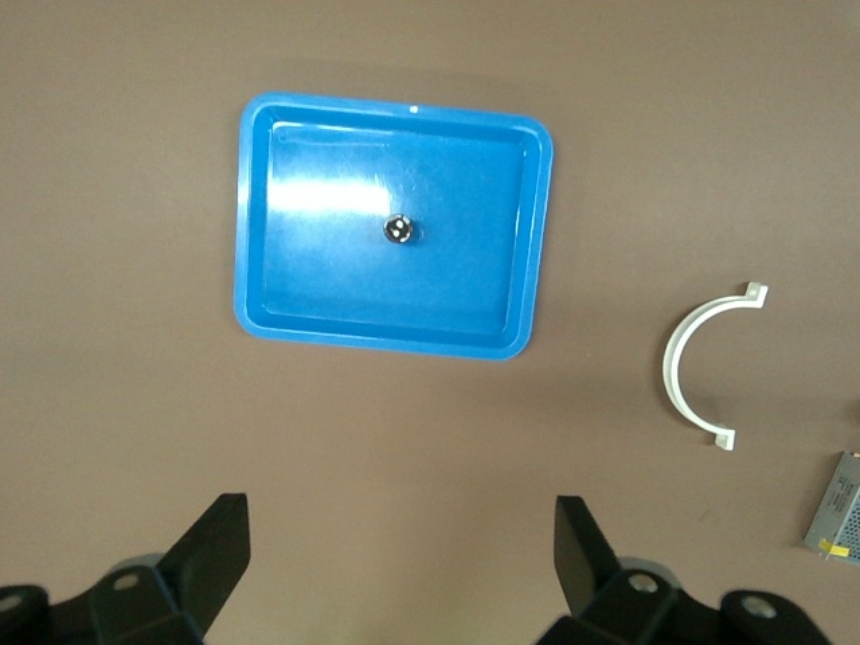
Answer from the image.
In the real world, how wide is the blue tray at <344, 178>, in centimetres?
33.2 centimetres.

